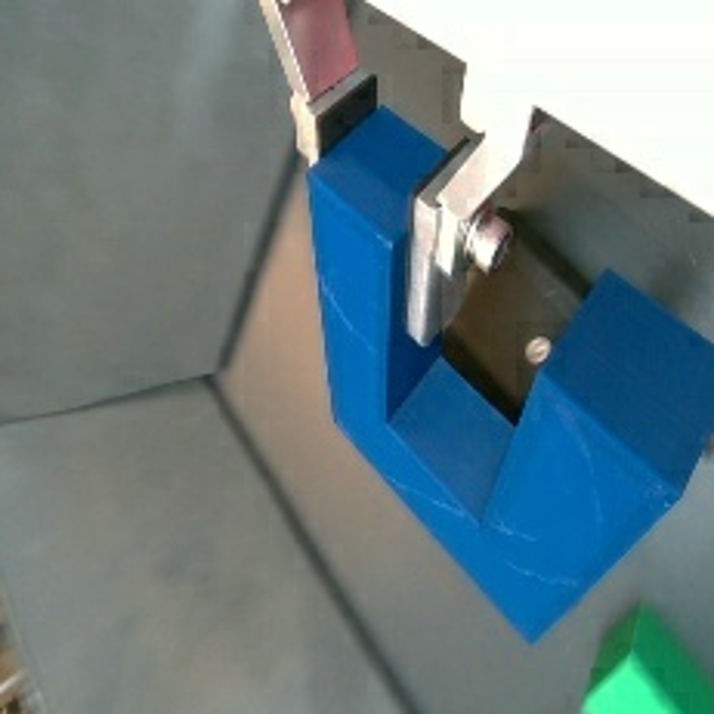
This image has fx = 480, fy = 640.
How much further from the camera does pixel (47,712) appear to be than pixel (675,282)? A rough figure will do. Don't use digits.
twelve centimetres

Tell me how much more distant pixel (208,403) is than pixel (224,187). A rough figure will do. Don't use digits.
seven centimetres

What depth would a depth sensor at the camera report for pixel (88,329)? A rough figure will do. Don't use digits.
thirty-nine centimetres

Which is closest to the camera between pixel (316,384) and pixel (323,199)?
pixel (323,199)

